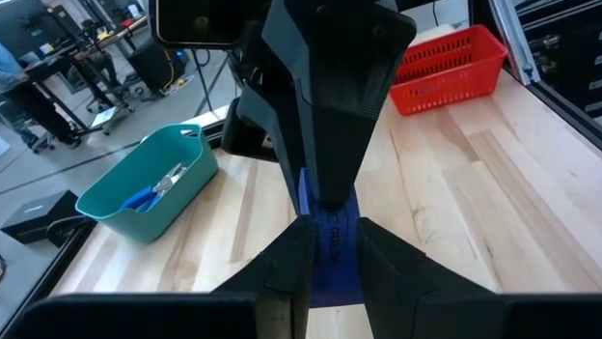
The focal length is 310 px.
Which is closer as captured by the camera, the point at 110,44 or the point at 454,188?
the point at 454,188

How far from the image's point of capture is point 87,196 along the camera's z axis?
0.488 meters

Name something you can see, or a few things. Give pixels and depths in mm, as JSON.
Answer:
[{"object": "small purple stick", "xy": [329, 250], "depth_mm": 103}]

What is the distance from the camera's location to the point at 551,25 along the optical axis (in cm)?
46.6

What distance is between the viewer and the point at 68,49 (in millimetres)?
3411

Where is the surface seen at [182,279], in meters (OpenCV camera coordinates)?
(-0.147, 0.136, 0.386)

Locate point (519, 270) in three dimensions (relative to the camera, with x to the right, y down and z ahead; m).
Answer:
(0.177, 0.082, 0.247)

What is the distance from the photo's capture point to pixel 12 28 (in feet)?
10.420

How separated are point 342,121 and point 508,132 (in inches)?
13.13

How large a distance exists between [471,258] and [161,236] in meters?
0.412

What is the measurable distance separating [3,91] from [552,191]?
445.4 centimetres

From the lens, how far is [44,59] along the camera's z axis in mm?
3355

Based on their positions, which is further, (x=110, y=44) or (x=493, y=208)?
(x=110, y=44)

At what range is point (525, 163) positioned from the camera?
1.050 feet

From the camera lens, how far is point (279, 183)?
454 mm

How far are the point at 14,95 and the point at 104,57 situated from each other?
958 millimetres

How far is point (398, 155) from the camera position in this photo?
0.401 m

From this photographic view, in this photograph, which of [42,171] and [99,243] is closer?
[99,243]
